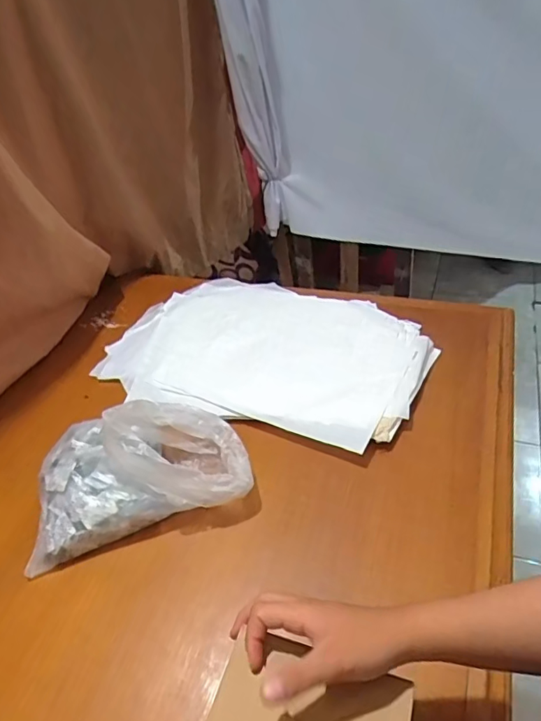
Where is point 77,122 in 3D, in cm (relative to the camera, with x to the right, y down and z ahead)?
(-33.4, -41.2, 90.7)

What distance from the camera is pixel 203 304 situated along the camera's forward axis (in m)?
0.942

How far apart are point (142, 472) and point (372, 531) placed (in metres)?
0.277

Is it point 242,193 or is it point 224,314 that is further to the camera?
point 242,193

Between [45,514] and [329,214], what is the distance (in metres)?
0.900

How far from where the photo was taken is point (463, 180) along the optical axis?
95.9 centimetres

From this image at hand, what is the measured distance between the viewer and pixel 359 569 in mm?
586

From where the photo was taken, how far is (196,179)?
120.4 cm

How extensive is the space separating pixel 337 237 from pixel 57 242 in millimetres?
679

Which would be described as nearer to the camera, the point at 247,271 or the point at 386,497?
the point at 386,497

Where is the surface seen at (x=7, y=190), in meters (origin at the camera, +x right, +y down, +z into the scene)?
(-0.361, -0.233, 0.719)

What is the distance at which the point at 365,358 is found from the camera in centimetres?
80.9

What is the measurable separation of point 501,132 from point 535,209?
315 mm

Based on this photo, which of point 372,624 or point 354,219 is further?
point 354,219

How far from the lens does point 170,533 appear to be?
62.6 centimetres

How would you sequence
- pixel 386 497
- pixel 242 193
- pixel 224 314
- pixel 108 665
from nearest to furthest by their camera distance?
pixel 108 665, pixel 386 497, pixel 224 314, pixel 242 193

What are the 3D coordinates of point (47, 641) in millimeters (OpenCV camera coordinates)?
(-228, 287, 535)

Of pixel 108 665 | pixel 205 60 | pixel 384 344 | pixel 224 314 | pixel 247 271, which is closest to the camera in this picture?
pixel 108 665

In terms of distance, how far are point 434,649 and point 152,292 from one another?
0.822 meters

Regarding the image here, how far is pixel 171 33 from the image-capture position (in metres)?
1.022

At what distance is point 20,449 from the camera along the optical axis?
77.2cm

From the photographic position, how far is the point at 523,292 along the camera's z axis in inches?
90.53

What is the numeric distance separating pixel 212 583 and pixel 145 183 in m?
0.815
